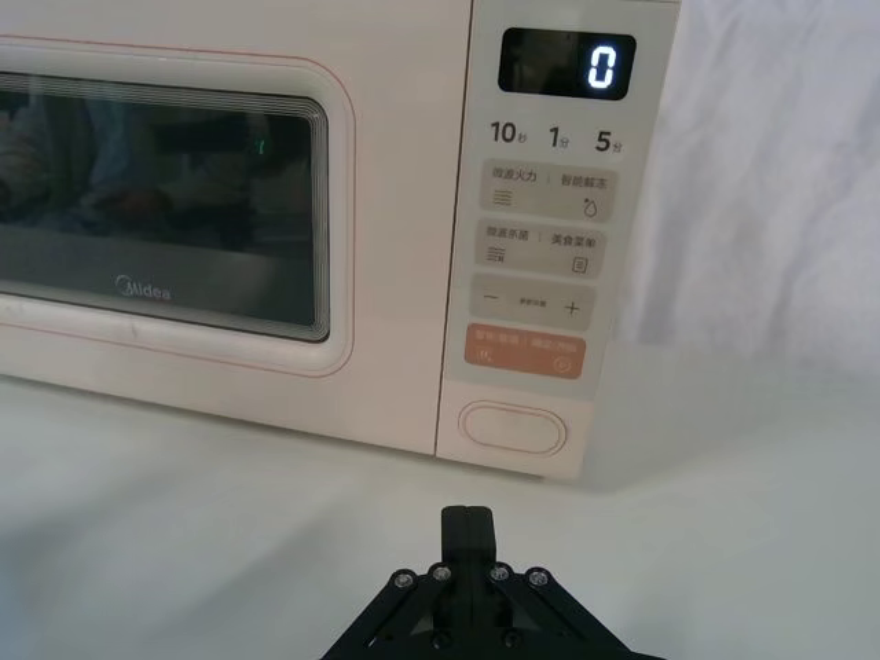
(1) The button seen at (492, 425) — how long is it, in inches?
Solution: 2.2 inches
